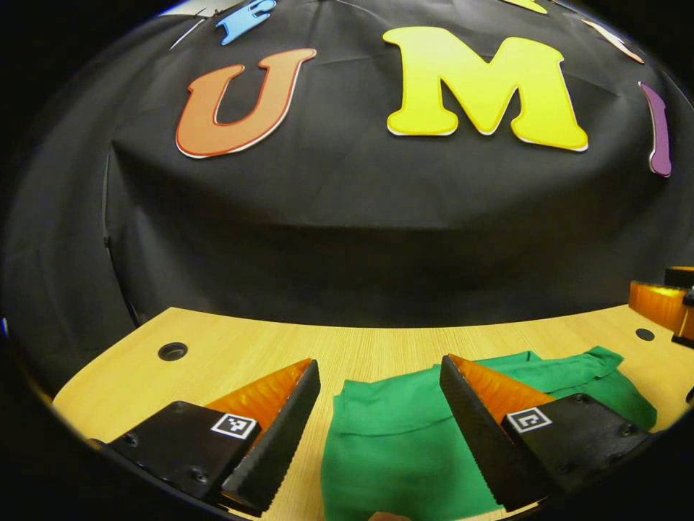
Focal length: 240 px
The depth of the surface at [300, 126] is 29.7 cm.
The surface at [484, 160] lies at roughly 25.9 cm from the camera.
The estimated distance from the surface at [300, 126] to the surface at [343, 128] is 6.9 cm.
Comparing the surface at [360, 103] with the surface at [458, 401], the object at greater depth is the surface at [360, 103].
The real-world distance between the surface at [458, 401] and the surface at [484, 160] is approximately 33.1 cm.
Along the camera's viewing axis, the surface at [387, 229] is 32.9 cm out.
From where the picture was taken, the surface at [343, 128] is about 29.1 cm away.
